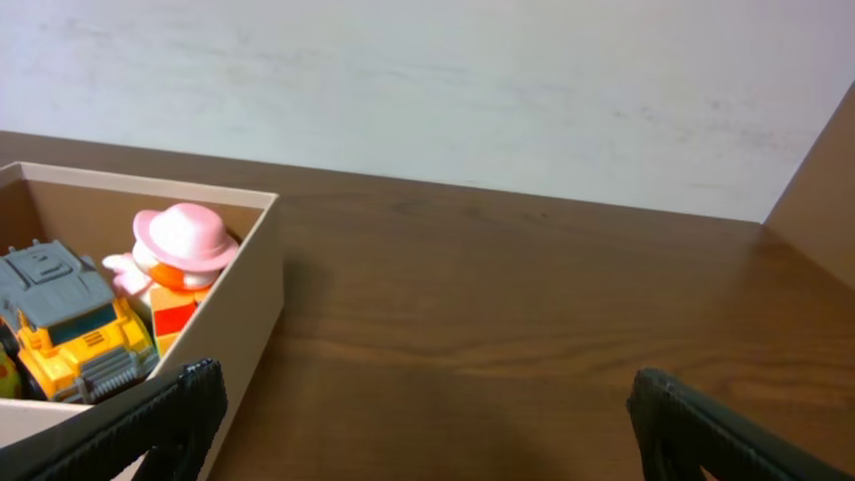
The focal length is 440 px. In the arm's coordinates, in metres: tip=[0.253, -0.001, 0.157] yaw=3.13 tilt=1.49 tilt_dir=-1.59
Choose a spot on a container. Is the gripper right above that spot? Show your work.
Container: at (255, 289)
Where the gripper would land: below the picture
Gap right in the picture ≈ -0.102 m
Gap up in the picture ≈ 0.160 m
Picture right, in the arm's axes = (cos(yaw), sin(yaw)) = (cos(3.13), sin(3.13)) = (-1.000, 0.012)
Picture up, in the arm's axes = (-sin(yaw), cos(yaw)) = (-0.012, -1.000)
Move = gap right · picture right + gap up · picture up = -0.102 · (-1.000, 0.012) + 0.160 · (-0.012, -1.000) = (0.100, -0.161) m
New position = tip + move = (0.253, -0.001) + (0.100, -0.161) = (0.353, -0.162) m
Length of the move = √(0.100² + (-0.161)²) = 0.190 m
Lined up (within 0.02 m)? 0.190 ≥ 0.02, so no
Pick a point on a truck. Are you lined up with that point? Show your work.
Truck: at (66, 333)
Where the gripper would land: below the picture
Gap right in the picture ≈ -0.188 m
Gap up in the picture ≈ 0.111 m
Picture right, in the arm's axes = (cos(yaw), sin(yaw)) = (cos(3.13), sin(3.13)) = (-1.000, 0.012)
Picture up, in the arm's axes = (-sin(yaw), cos(yaw)) = (-0.012, -1.000)
Move = gap right · picture right + gap up · picture up = -0.188 · (-1.000, 0.012) + 0.111 · (-0.012, -1.000) = (0.187, -0.113) m
New position = tip + move = (0.253, -0.001) + (0.187, -0.113) = (0.440, -0.114) m
Length of the move = √(0.187² + (-0.113)²) = 0.218 m
Lined up (within 0.02 m)? 0.218 ≥ 0.02, so no
